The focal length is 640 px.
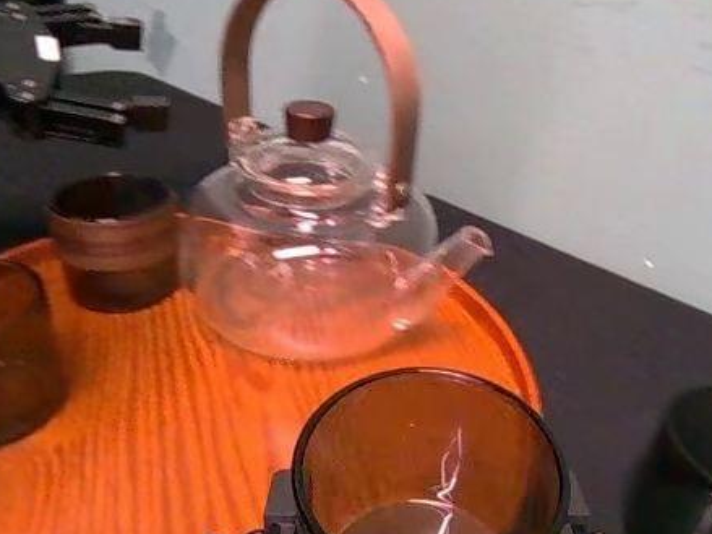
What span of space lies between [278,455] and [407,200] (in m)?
0.137

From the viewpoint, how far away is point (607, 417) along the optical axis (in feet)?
1.053

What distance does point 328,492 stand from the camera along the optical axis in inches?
7.13

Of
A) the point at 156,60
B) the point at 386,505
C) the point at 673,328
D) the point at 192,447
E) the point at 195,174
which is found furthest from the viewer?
the point at 156,60

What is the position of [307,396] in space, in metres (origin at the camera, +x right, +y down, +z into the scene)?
(-0.024, 0.066, 0.322)

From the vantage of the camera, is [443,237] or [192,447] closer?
[192,447]

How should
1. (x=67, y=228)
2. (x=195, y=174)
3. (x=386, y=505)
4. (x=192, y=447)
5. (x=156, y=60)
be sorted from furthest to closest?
(x=156, y=60) > (x=195, y=174) > (x=67, y=228) > (x=192, y=447) > (x=386, y=505)

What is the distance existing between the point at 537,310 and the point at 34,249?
12.66 inches

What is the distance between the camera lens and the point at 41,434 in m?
0.294

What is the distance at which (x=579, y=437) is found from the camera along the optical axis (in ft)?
1.011

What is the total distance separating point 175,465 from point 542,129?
1.166 feet

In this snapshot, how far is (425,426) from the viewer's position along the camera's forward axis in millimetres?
190

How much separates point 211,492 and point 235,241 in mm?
121

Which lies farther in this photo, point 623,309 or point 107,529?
point 623,309

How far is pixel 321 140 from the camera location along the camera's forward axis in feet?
1.096

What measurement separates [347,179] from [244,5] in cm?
10.2

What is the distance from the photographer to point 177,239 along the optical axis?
0.380 meters

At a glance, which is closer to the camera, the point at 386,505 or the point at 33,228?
the point at 386,505

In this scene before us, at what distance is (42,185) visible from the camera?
0.546 meters

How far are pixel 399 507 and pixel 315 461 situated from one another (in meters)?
0.040

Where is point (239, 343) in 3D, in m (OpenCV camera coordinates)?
(-0.061, 0.040, 0.340)

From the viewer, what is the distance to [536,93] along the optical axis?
47.8 centimetres

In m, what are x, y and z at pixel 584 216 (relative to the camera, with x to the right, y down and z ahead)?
(0.174, -0.038, 0.477)
